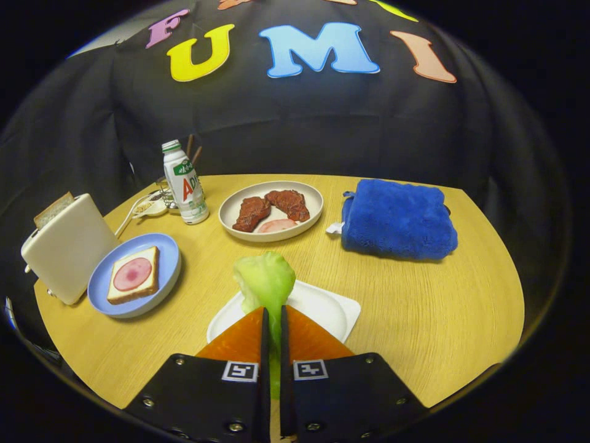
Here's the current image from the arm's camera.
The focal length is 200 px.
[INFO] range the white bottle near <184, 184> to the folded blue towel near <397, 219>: 38 cm
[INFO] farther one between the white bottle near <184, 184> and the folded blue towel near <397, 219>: the white bottle
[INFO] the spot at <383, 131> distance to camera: 48 cm
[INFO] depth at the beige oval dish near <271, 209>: 39 cm
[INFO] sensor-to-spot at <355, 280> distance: 24 cm
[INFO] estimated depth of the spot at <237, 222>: 35 cm
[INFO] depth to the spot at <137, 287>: 21 cm
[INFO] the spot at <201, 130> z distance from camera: 58 cm
